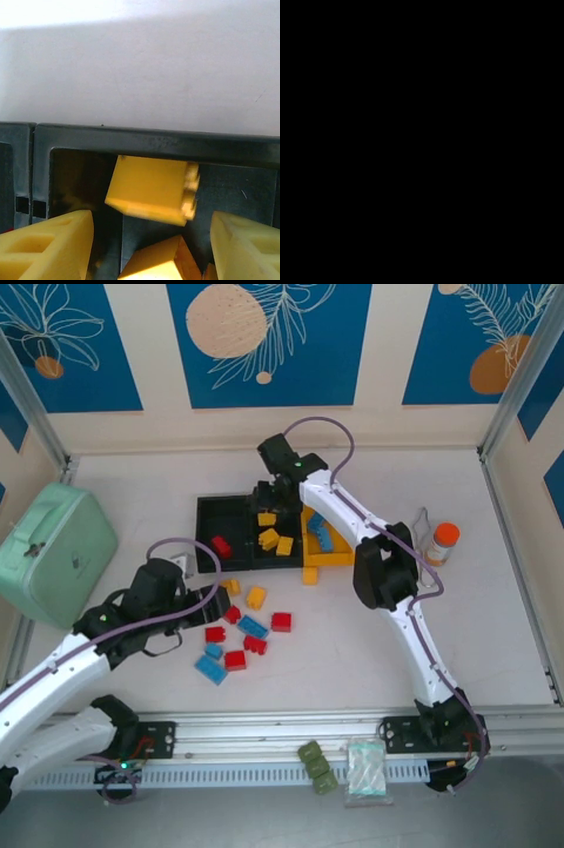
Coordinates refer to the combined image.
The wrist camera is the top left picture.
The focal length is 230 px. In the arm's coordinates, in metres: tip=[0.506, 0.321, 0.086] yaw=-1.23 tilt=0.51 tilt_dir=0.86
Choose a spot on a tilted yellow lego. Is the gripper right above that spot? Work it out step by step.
Tilted yellow lego: at (152, 189)
Spot straight below the gripper: (158, 212)
Error right in the image ≈ -0.003 m
Error up in the image ≈ 0.010 m
Image right, in the arm's axes = (cos(yaw), sin(yaw)) = (cos(-1.23), sin(-1.23)) = (0.334, -0.942)
Image up, in the arm's axes = (-sin(yaw), cos(yaw)) = (0.942, 0.334)
Move = error right · image right + error up · image up = -0.003 · (0.334, -0.942) + 0.010 · (0.942, 0.334) = (0.008, 0.006) m
New position = tip + move = (0.506, 0.321) + (0.008, 0.006) = (0.514, 0.327) m
Distance to move = √(0.008² + 0.006²) = 0.010 m
Lined up (within 0.02 m)? 0.010 < 0.02, so yes
